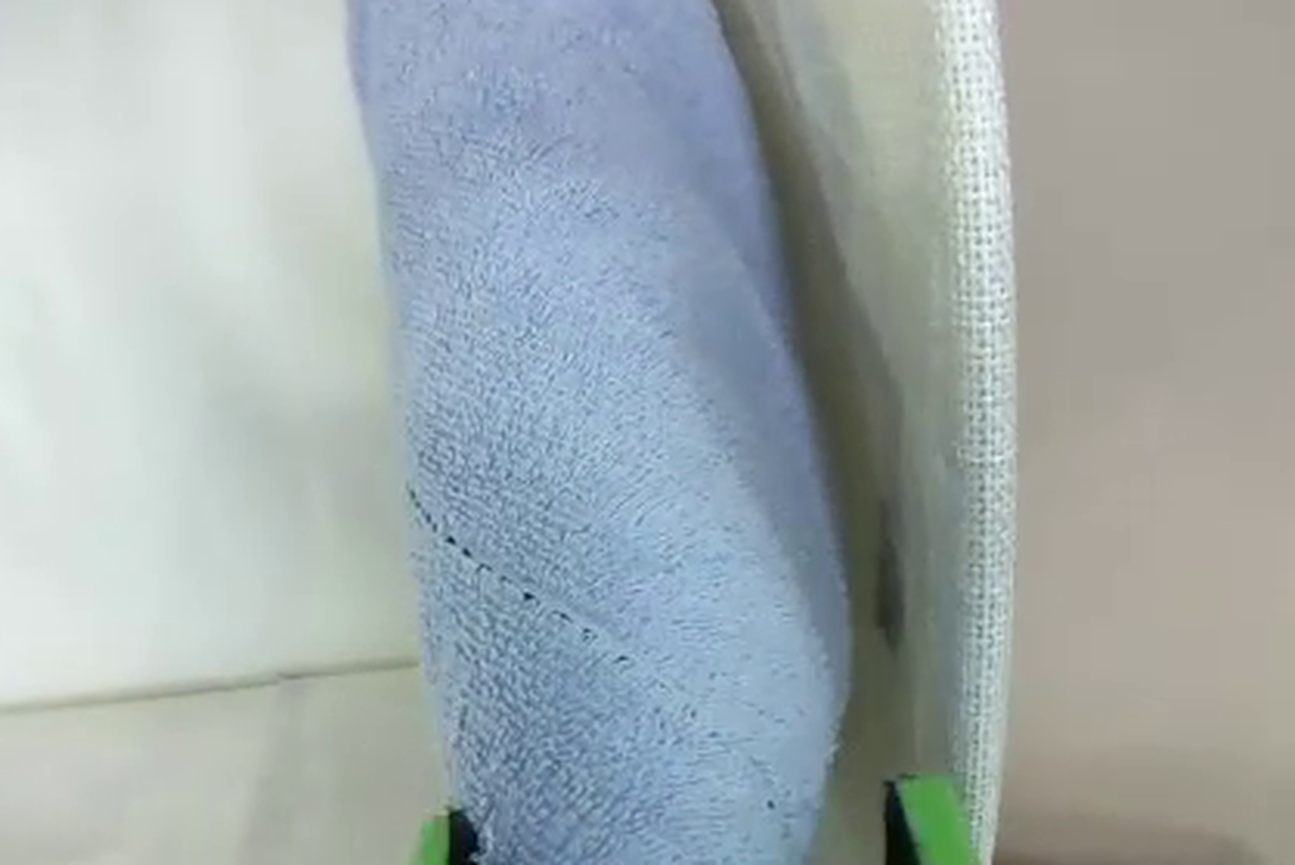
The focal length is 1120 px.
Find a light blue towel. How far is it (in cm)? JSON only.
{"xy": [590, 463], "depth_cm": 15.0}
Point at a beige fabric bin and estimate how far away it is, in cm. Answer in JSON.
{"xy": [946, 339], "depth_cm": 12.6}
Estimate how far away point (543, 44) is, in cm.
17.2
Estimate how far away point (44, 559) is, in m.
0.28
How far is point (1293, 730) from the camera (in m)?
0.32
